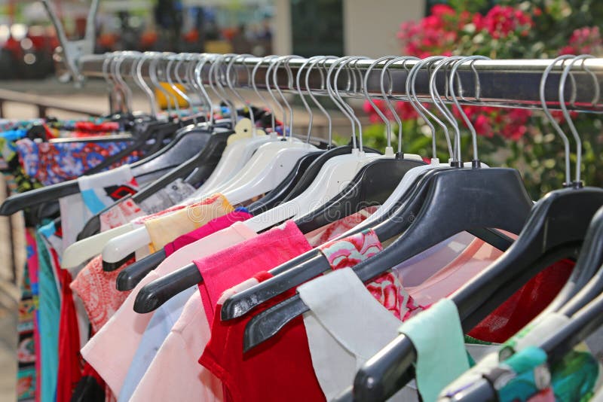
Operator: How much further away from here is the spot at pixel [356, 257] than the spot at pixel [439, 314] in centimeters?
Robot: 13.6 cm.
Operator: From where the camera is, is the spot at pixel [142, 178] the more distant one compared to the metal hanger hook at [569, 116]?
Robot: Yep.
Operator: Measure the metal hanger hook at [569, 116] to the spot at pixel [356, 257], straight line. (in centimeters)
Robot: 22.8 cm.
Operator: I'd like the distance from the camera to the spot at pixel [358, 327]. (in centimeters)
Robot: 99.5 cm.
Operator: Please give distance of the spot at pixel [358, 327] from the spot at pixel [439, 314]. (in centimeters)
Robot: 12.3 cm.
